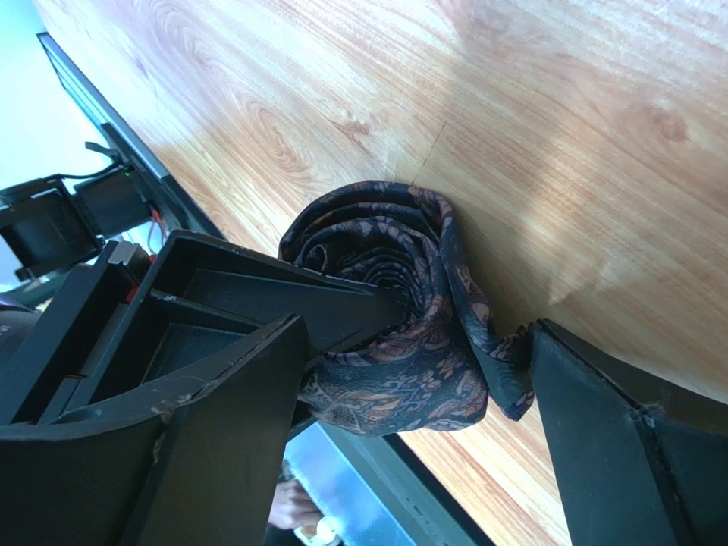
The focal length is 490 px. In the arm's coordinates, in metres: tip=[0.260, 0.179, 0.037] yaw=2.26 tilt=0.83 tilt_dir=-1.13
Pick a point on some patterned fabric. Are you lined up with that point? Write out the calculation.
Patterned fabric: pixel (374, 236)
Spot straight below the gripper: (414, 327)
Offset right in the image ≈ -0.029 m
Offset up in the image ≈ 0.015 m
Image right, in the arm's axes = (cos(yaw), sin(yaw)) = (cos(2.26), sin(2.26)) = (-0.636, 0.772)
Image up, in the arm's axes = (-sin(yaw), cos(yaw)) = (-0.772, -0.636)
Move = offset right * image right + offset up * image up = -0.029 * (-0.636, 0.772) + 0.015 * (-0.772, -0.636) = (0.007, -0.032) m
Goal = tip + move = (0.260, 0.179) + (0.007, -0.032) = (0.267, 0.147) m
Length of the move = sqrt(0.007^2 + (-0.032)^2) = 0.033 m
Lined up (within 0.02 m)? 0.033 >= 0.02, so no
